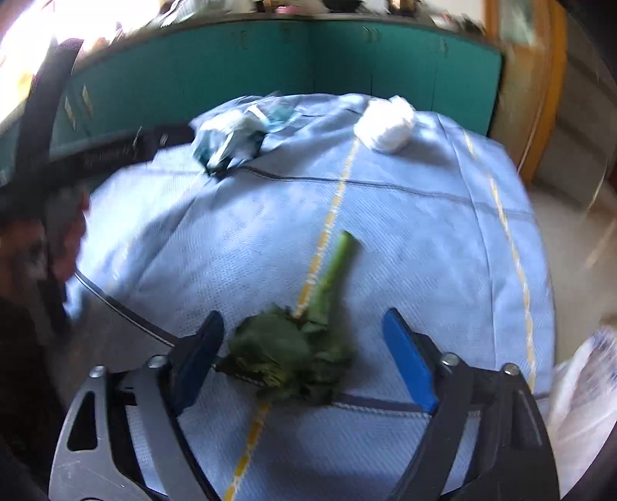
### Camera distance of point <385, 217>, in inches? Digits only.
6.5

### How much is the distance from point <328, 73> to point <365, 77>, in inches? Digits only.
10.3

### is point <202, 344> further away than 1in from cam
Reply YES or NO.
YES

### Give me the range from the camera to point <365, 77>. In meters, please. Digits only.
1.231

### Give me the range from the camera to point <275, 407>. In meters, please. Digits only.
0.094

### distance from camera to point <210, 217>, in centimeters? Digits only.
18.2

